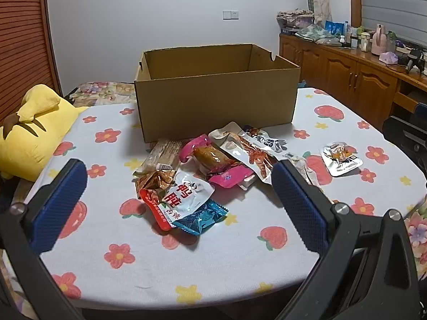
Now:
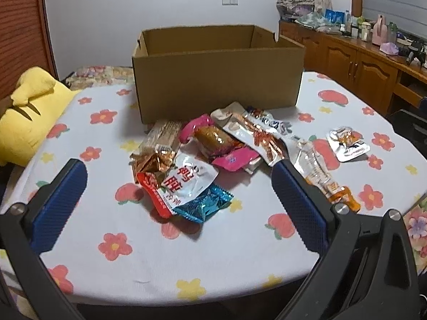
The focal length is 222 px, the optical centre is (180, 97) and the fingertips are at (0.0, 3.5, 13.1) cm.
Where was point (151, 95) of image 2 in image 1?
[153, 117]
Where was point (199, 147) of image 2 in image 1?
[197, 165]
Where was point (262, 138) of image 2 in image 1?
[257, 156]
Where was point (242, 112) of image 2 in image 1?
[238, 131]
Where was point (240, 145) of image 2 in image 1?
[236, 163]
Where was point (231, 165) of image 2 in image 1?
[226, 183]
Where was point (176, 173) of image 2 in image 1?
[175, 189]
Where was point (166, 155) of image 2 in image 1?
[166, 173]
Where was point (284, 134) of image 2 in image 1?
[279, 151]
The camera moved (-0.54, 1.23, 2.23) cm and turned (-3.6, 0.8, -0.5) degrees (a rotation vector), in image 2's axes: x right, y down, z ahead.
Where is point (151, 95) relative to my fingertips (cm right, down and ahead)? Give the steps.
In image 1: (153, 117)
Lens distortion: small
With the camera's turn undone = (153, 117) rotated by (3.6, -0.8, 0.5) degrees = (150, 103)
Parallax in y = 103 − 95 = 8 px, too small to triangulate
Depth by eye ≈ 35.7 cm
Right of the camera = (x − centre x) × depth ÷ focal length = (151 − 180) × 35.7 ÷ 222 = -4.7 cm
Down from the camera = (y − centre y) × depth ÷ focal length = (95 − 97) × 35.7 ÷ 222 = -0.3 cm
From the fingertips = (right, down, depth) − fingertips = (-4.7, -0.3, 35.7) − (0.0, 3.5, 13.1) = (-4.7, -3.8, 22.6) cm
Between the fingers? no
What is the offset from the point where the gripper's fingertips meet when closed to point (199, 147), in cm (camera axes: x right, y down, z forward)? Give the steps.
In image 1: (197, 165)
Lens distortion: small
With the camera's turn undone = (197, 165) rotated by (3.6, -0.8, 0.5) degrees = (193, 150)
Parallax in x = 193 − 199 = -6 px, too small to triangulate
Depth by eye ≈ 30.7 cm
Right of the camera ≈ 2.7 cm
Down from the camera ≈ 7.1 cm
From the fingertips = (right, down, depth) − fingertips = (2.7, 7.1, 30.7) − (0.0, 3.5, 13.1) = (2.7, 3.6, 17.6) cm
Between the fingers? no
